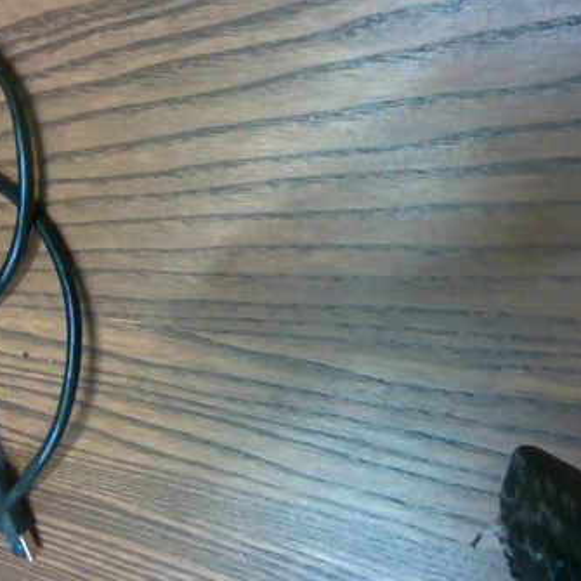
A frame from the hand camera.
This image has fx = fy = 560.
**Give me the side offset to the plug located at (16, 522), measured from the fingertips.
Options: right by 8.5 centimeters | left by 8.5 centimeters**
left by 8.5 centimeters

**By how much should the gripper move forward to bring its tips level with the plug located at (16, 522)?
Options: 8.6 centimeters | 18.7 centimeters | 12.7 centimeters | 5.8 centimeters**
8.6 centimeters

